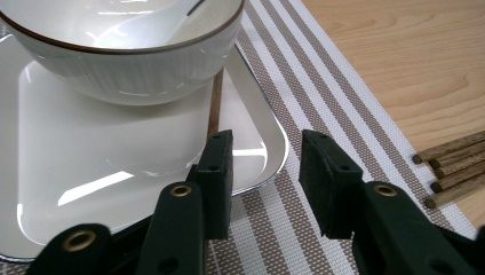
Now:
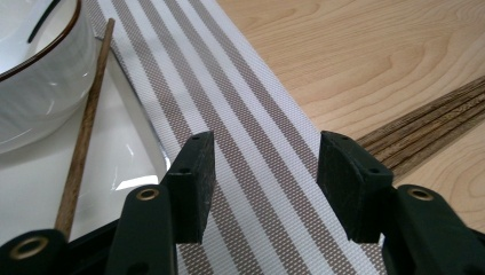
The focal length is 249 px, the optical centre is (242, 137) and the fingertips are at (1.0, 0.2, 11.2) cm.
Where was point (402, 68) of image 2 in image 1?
[478, 88]
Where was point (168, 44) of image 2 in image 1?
[265, 36]
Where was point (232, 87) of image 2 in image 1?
[323, 82]
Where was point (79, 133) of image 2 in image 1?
[213, 98]
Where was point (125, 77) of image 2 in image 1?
[243, 60]
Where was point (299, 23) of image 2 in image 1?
[378, 34]
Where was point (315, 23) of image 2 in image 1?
[393, 35]
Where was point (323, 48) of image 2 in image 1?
[402, 59]
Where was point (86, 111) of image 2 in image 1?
[216, 81]
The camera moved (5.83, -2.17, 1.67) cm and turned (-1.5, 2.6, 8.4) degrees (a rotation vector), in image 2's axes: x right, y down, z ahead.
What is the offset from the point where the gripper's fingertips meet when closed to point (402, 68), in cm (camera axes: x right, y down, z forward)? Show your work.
Match in image 1: (478, 88)
Lens distortion: small
Corrected for the turn = (478, 88) rotated by (1.5, -2.6, -8.4) degrees = (449, 51)
Parallax in x = 449 - 402 = 47 px
Pixels from centre = 449 - 242 = 207 px
Depth = (focal length * move right - pixels from centre * move ahead) / parallax = (249 * 5.83 - 207 * 1.67) / 47 = (1451.67 - 345.69) / 47 = 1105.98 / 47 = 23.5 cm
Right of the camera ≈ 15.3 cm
Down from the camera ≈ -6.6 cm
From the fingertips = (right, down, depth) - fingertips = (15.3, -6.6, 23.5) - (1.0, 0.2, 11.2) = (14.3, -6.8, 12.3) cm
Would closing now pinch that exact spot? no
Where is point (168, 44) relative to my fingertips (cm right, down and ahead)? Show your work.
Match in image 1: (265, 36)
Lens distortion: small
Corrected for the turn = (265, 36) rotated by (1.5, -2.6, -8.4) degrees = (238, 27)
Parallax in x = 238 - 168 = 70 px
Pixels from centre = 238 - 242 = -4 px
Depth = (focal length * move right - pixels from centre * move ahead) / parallax = (249 * 5.83 - (-4) * 1.67) / 70 = (1451.67 - (-6.68)) / 70 = 1458.35 / 70 = 20.8 cm
Right of the camera = (x - centre x) * depth / focal length = (168 - 242) * 20.8 / 249 = -6.2 cm
Down from the camera = (y - centre y) * depth / focal length = (44 - 137) * 20.8 / 249 = -7.8 cm
From the fingertips = (right, down, depth) - fingertips = (-6.2, -7.8, 20.8) - (1.0, 0.2, 11.2) = (-7.2, -8.0, 9.6) cm
Would closing now pinch that exact spot? no
